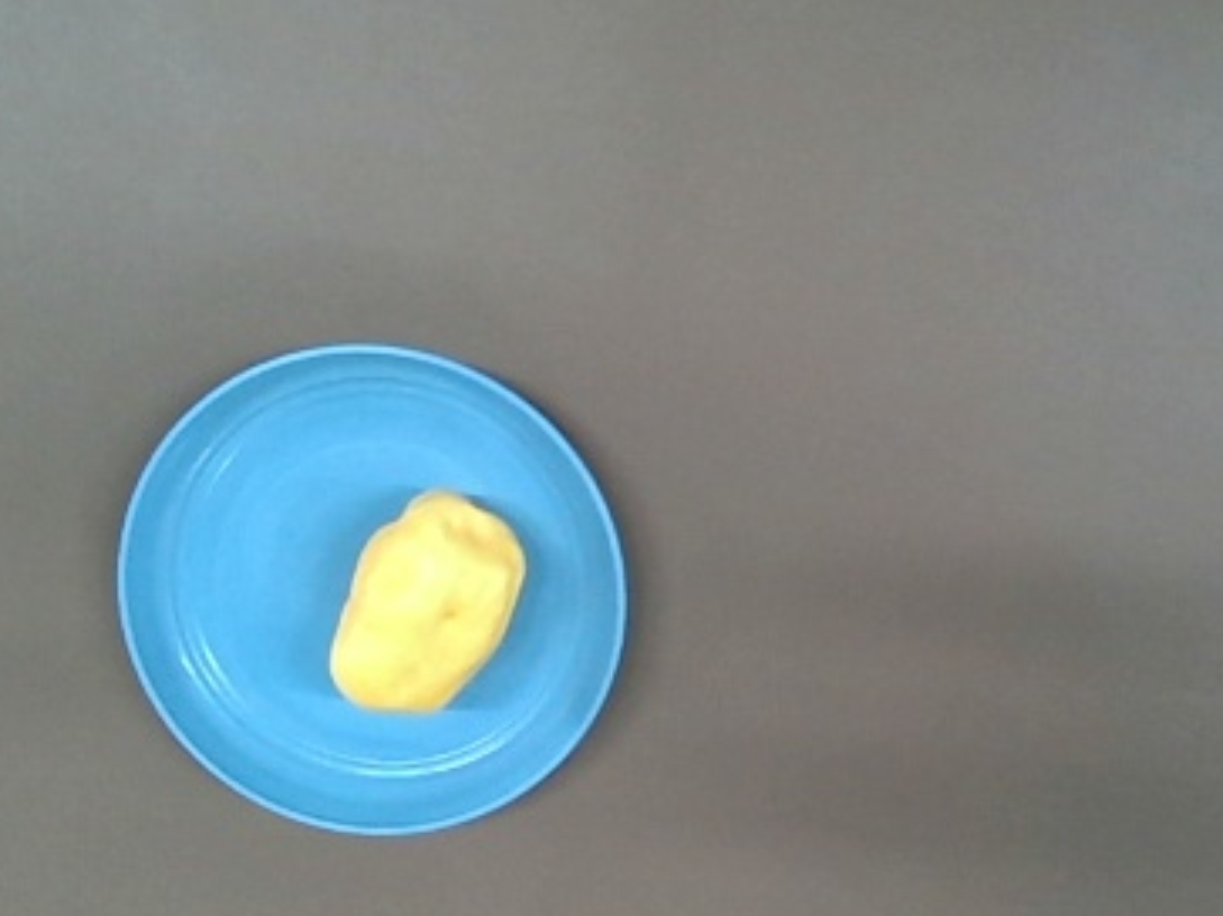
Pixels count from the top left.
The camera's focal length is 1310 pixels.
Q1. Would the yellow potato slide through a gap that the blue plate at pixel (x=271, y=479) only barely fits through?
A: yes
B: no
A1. A

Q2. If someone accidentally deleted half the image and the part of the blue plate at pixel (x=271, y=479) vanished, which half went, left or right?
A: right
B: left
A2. B

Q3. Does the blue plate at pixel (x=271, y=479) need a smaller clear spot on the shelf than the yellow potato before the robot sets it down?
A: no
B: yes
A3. A

